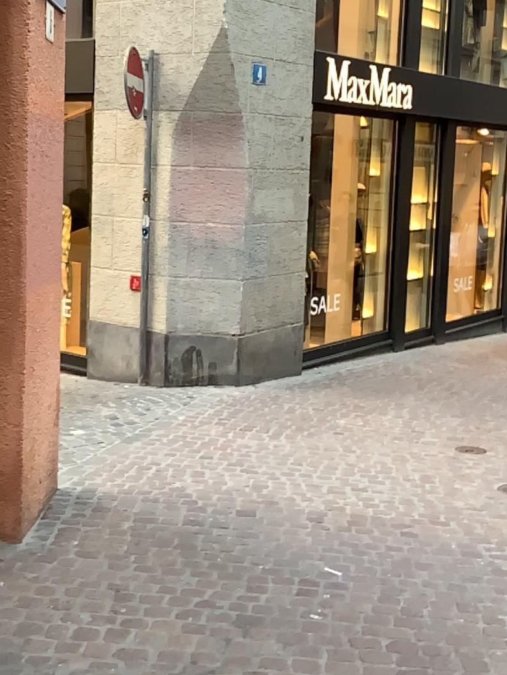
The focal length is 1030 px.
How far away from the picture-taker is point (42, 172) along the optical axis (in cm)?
451

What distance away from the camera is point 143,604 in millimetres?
3743

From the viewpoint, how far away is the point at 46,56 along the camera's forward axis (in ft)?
14.2

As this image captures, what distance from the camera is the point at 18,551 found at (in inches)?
166

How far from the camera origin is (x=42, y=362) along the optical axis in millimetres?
4760

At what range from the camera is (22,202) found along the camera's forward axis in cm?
429

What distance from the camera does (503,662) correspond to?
3.43 m

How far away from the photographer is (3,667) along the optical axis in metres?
3.19

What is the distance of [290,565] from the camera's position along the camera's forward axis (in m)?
4.24
